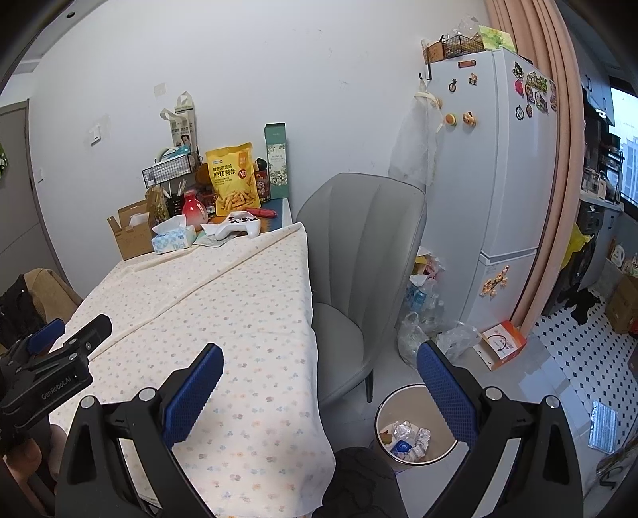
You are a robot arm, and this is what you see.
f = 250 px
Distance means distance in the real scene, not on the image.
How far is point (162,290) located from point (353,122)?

105.8 centimetres

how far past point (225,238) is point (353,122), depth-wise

25.4 centimetres

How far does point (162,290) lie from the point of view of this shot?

51.9 centimetres

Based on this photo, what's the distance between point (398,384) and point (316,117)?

131.0 centimetres

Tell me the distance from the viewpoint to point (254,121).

94.4 centimetres

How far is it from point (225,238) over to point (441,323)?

108.9 centimetres

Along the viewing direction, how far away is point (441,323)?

114.9 centimetres

